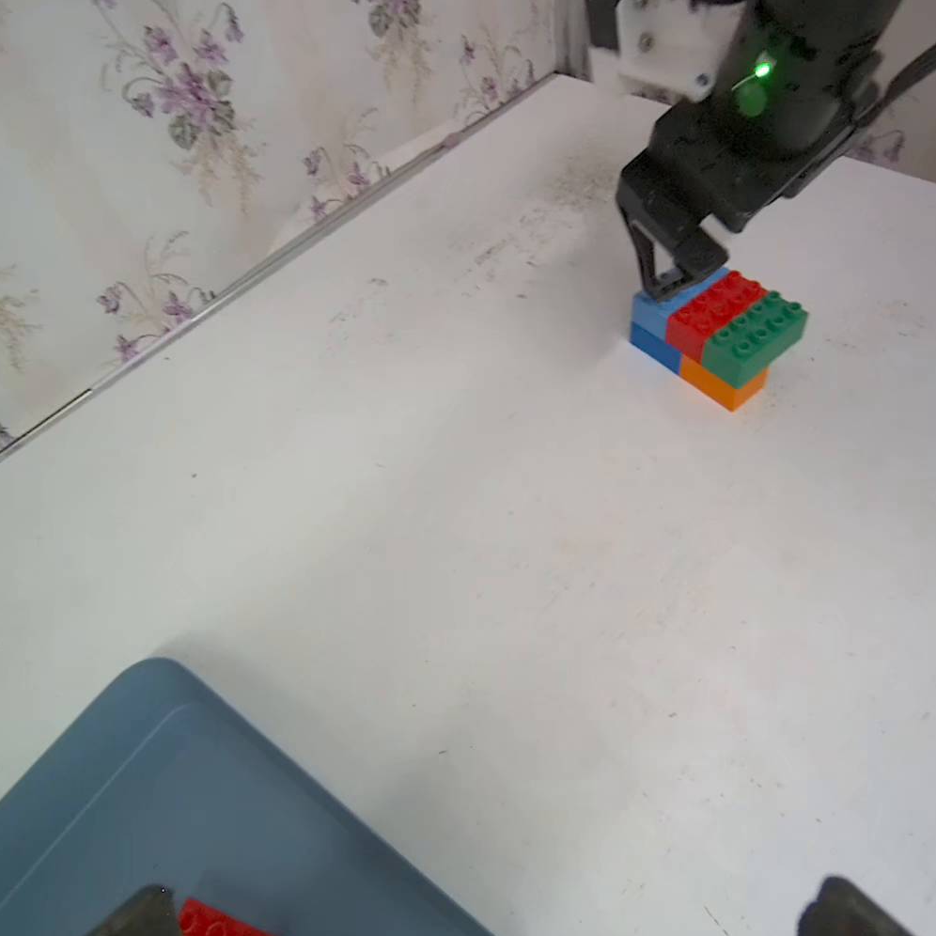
Suppose you stand behind the camera facing the same way. Which shoulder, left or right, is the orange base brick at pixel (697, 376) farther from?
1: right
2: left
Answer: 2
If I add a logo on one half, which half keeps it off the green brick at pixel (754, 340), left or right?
1: left
2: right
Answer: 1
